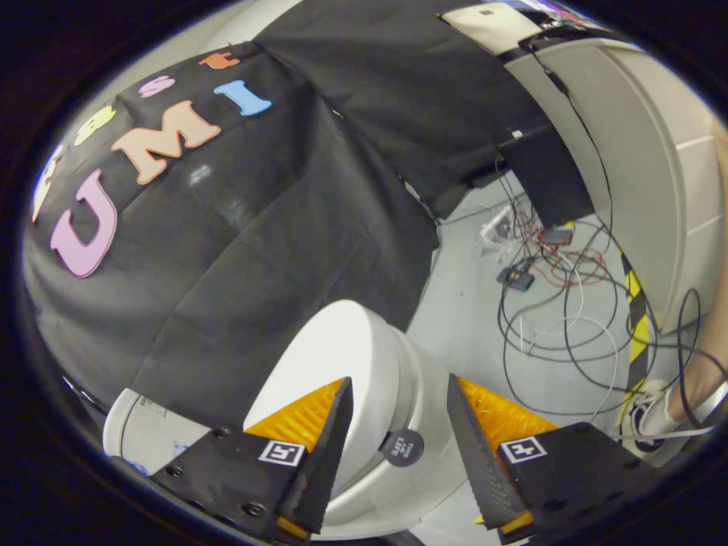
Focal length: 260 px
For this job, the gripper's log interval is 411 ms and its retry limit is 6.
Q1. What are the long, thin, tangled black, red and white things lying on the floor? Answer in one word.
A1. Cables

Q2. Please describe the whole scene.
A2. A gripper with two black and orange fingers reaches towards a rounded white object with a small dark round tag. Black cloth with colourful letters on it hangs to the left. On the right, tangled cables lie on a pale grey floor beside black and yellow striped tape.

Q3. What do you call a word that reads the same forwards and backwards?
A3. A palindrome

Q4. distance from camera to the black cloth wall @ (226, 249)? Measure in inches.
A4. ~26.8 inches

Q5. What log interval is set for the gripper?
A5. The log interval is set to 411 ms.

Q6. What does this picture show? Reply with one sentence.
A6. It shows a wide-angle view of an open two-fingered gripper in front of a white object, with black cloth and a cluttered floor behind it.

